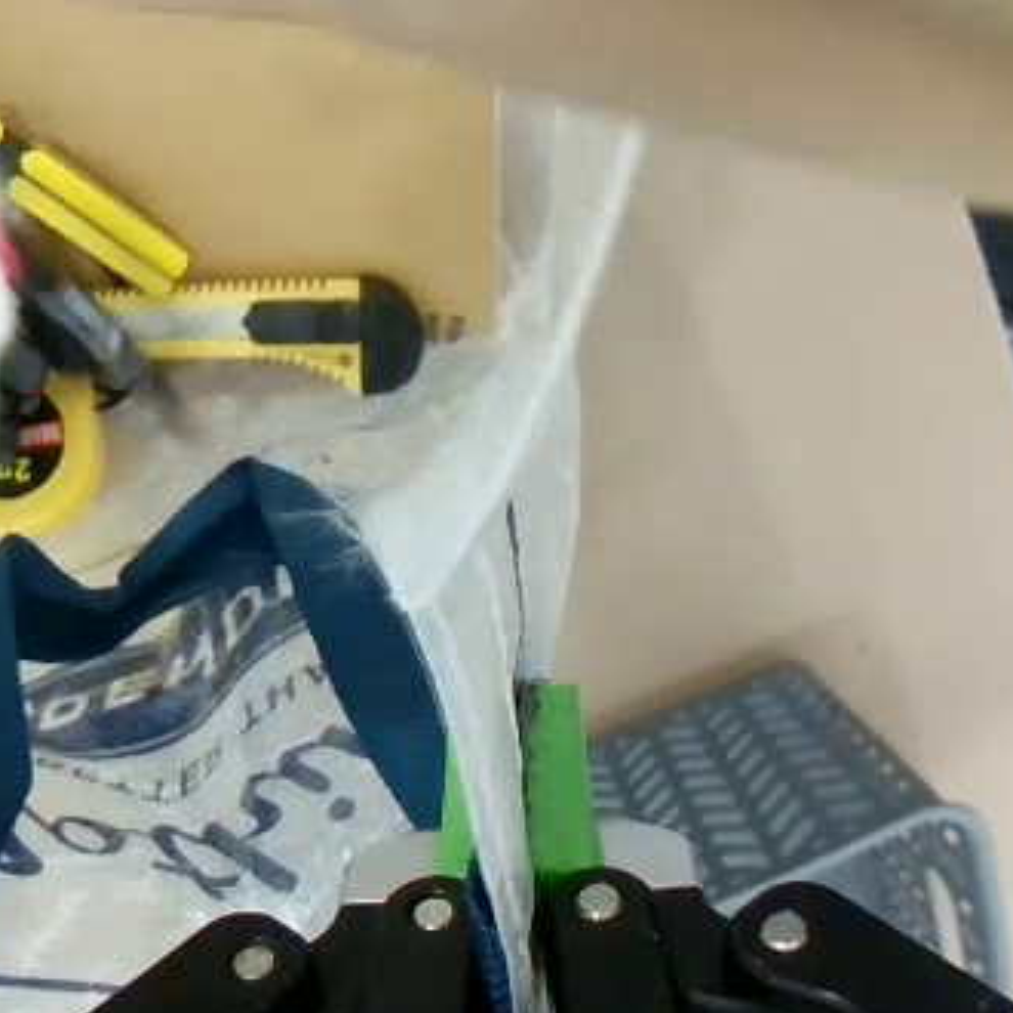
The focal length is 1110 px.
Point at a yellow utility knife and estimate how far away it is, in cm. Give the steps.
Pixel: (351, 333)
Endpoints: (133, 336), (422, 336)
Apparent size = 422 - 133 = 289 px
True size ~ 9.1 cm
Depth = focal length * true size / apparent size = 1110 * 9.1 / 289 = 35.0 cm
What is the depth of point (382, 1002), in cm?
9.3
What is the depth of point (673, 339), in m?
0.390
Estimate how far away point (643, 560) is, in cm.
41.6
